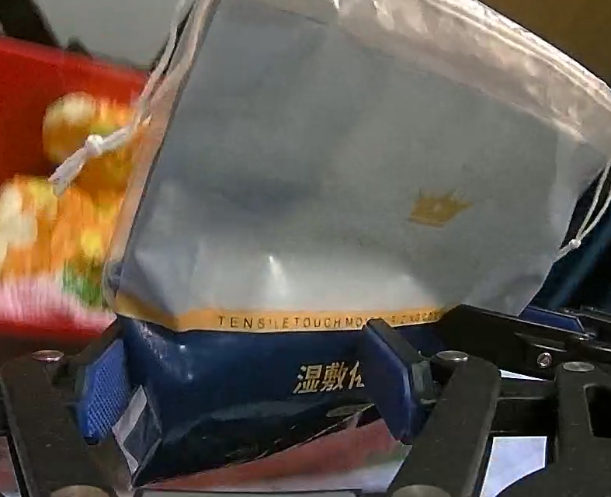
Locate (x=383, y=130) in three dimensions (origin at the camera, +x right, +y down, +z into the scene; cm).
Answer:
(1.7, -2.5, 12.1)

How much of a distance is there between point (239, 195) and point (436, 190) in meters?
0.05

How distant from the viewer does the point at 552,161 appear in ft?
0.48

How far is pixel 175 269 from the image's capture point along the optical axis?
127mm

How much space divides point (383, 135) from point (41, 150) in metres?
0.31

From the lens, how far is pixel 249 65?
0.346ft

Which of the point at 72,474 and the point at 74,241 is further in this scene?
the point at 74,241

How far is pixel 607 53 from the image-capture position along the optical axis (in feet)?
2.55

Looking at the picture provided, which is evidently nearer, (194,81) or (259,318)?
(194,81)

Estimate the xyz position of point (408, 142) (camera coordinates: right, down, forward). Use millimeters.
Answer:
(23, -23, 125)

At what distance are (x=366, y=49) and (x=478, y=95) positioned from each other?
32 mm

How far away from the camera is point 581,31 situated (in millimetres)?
747

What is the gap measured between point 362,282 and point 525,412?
2.45 inches

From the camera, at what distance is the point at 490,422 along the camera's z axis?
8.2 cm

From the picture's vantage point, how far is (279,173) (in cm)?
12.1

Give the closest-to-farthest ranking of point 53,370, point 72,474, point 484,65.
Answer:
point 72,474
point 53,370
point 484,65

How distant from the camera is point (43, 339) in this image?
17.6 centimetres

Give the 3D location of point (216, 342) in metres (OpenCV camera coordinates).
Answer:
(-0.020, 0.022, 0.131)

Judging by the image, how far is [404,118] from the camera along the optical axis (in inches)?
4.74

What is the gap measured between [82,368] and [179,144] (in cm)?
4.9

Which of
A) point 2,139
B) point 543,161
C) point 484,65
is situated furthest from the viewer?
point 2,139

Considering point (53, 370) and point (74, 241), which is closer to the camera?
point (53, 370)

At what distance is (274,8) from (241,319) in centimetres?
7.0
